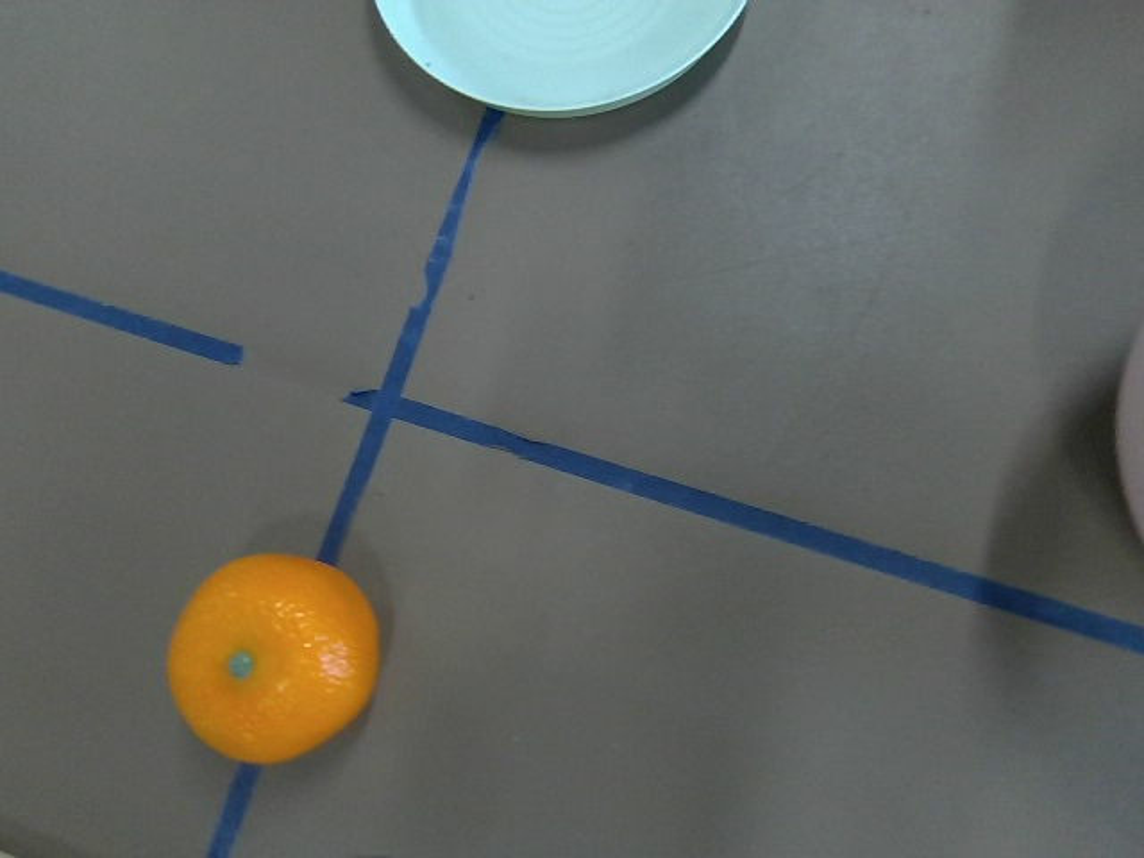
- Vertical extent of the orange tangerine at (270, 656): 5.6 centimeters
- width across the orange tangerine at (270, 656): 7.5 centimeters
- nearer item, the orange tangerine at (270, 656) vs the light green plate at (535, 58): the orange tangerine
